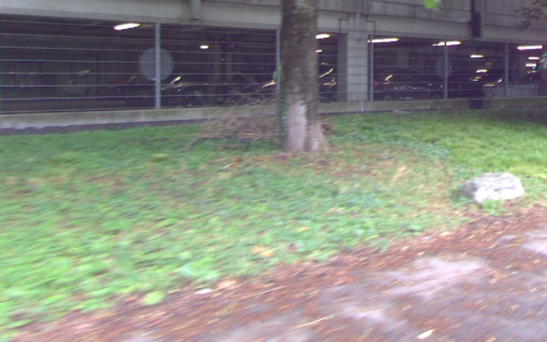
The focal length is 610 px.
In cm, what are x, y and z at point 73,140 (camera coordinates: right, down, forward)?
(-262, -43, 880)

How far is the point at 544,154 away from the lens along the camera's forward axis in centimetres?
802

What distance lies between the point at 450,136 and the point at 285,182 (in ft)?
12.3

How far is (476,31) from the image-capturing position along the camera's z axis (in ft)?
50.8

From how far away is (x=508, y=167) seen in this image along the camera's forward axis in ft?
24.5

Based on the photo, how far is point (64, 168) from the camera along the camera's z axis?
7108mm

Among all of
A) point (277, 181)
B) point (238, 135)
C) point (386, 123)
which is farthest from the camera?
point (386, 123)

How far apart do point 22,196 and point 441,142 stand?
214 inches

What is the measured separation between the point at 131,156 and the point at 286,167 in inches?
75.9

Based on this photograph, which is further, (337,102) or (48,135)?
(337,102)

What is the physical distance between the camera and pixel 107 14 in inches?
438

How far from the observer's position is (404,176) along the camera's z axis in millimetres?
6910

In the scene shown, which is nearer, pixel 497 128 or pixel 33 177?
pixel 33 177

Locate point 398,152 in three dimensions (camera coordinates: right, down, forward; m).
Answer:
(1.67, -0.22, 8.07)

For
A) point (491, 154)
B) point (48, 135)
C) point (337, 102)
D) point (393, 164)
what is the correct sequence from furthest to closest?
point (337, 102)
point (48, 135)
point (491, 154)
point (393, 164)

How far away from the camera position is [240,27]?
12392mm

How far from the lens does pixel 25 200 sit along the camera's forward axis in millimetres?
5881

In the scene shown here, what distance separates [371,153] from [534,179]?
2083mm

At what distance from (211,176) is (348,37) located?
7.86m

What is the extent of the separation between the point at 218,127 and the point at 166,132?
762mm

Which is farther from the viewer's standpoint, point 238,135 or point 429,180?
point 238,135

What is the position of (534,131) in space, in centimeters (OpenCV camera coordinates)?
(446, -61, 987)

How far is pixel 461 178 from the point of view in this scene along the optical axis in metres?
7.00
